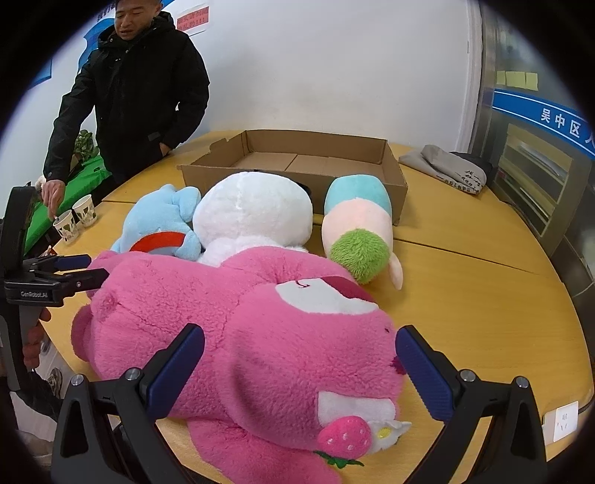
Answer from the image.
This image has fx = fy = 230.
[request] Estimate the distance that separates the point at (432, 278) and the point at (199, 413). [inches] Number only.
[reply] 13.6
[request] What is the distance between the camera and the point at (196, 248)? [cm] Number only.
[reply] 26.0
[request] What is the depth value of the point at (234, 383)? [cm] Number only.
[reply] 11.9
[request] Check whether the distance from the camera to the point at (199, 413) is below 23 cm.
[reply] yes
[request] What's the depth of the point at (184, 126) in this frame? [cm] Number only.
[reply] 71.9
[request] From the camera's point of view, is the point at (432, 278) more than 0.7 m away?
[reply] no
